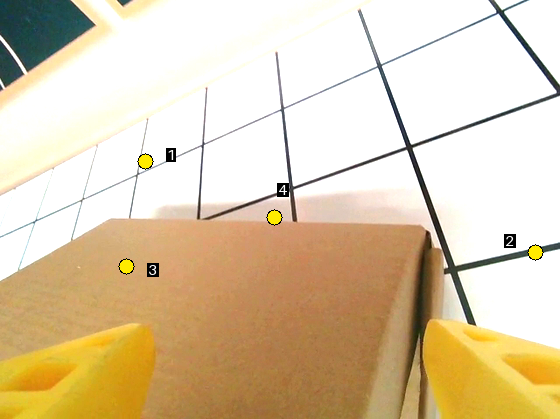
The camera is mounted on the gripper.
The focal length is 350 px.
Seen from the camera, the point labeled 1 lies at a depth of 43 cm.
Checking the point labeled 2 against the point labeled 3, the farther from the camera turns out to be the point labeled 3.
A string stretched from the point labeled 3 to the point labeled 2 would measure 25 cm.
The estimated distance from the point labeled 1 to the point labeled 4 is 22 cm.
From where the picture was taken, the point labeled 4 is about 29 cm away.
